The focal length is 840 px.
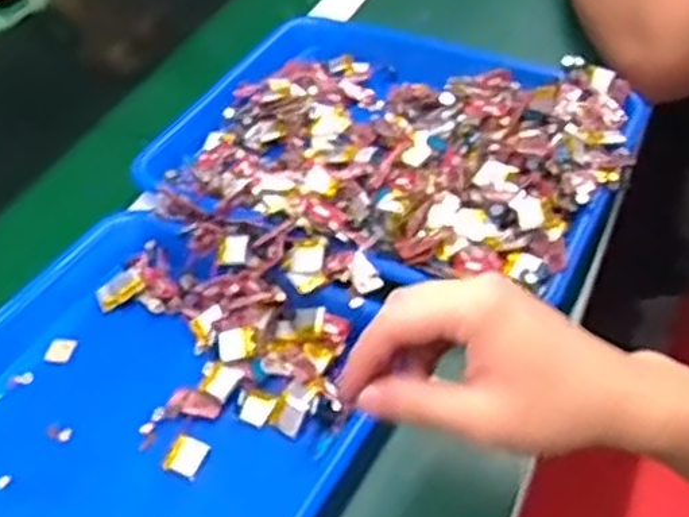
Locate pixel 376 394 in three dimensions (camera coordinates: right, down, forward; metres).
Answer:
(0.016, 0.060, 0.390)

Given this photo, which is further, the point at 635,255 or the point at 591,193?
the point at 635,255

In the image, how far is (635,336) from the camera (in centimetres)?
108.7

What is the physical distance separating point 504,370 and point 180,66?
4.251 ft

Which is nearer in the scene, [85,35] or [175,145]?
[175,145]

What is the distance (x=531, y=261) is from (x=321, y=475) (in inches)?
7.10

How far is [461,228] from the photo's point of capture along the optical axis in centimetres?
55.2

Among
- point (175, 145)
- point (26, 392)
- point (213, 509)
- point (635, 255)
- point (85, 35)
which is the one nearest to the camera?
point (213, 509)

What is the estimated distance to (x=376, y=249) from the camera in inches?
21.56

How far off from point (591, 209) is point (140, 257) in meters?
0.303

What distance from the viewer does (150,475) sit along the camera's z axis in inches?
19.20

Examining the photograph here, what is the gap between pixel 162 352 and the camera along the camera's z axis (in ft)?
1.771

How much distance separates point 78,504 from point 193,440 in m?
0.066

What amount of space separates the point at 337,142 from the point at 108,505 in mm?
298

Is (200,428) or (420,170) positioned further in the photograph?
(420,170)

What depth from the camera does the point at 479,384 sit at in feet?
1.221

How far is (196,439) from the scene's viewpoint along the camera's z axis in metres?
0.496

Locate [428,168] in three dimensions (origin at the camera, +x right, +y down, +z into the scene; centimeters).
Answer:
(5.9, -6.4, 58.5)

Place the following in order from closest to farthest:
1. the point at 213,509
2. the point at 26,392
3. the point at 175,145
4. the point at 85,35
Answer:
the point at 213,509, the point at 26,392, the point at 175,145, the point at 85,35

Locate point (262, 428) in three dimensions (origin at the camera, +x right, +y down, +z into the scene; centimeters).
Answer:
(-4.5, 9.4, 49.5)

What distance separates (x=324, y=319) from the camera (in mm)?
528

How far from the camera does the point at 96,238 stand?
589 mm

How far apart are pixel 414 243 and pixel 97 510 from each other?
0.235 meters
